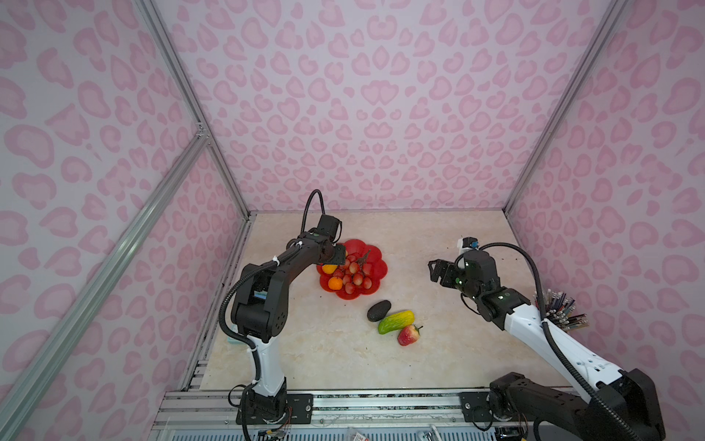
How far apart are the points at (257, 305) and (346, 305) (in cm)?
45.4
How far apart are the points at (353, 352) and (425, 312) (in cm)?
27.6
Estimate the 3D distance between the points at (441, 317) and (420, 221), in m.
0.43
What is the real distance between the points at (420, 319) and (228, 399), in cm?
59.9
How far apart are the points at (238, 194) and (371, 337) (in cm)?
80.9
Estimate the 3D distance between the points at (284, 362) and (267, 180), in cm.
70.4
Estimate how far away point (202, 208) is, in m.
0.97
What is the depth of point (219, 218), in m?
1.08
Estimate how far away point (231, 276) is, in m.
1.05
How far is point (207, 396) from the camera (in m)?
0.78
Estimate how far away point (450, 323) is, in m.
0.90
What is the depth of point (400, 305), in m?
0.95
